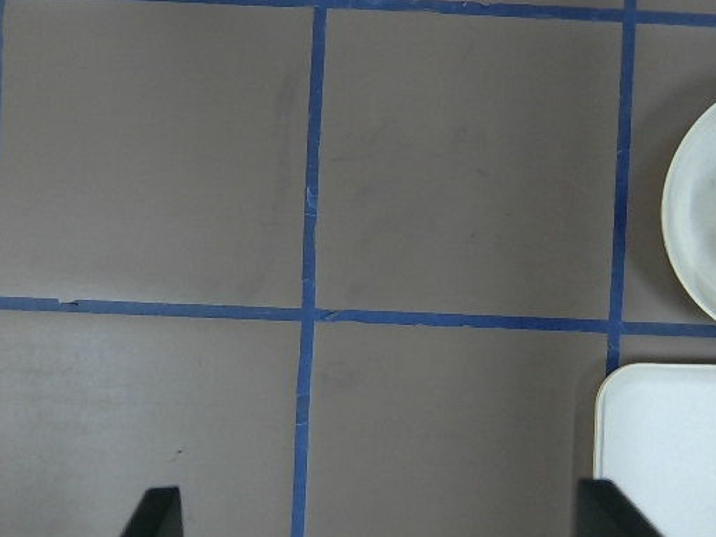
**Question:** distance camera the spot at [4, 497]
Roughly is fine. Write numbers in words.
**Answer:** forty-nine centimetres

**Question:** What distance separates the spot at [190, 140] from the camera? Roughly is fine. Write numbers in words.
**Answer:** forty-eight centimetres

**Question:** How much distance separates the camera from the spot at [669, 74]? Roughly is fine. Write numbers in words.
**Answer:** fifty-one centimetres

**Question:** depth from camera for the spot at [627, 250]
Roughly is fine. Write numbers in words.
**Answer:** fifty-one centimetres

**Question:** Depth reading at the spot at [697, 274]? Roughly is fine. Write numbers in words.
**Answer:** fifty-one centimetres

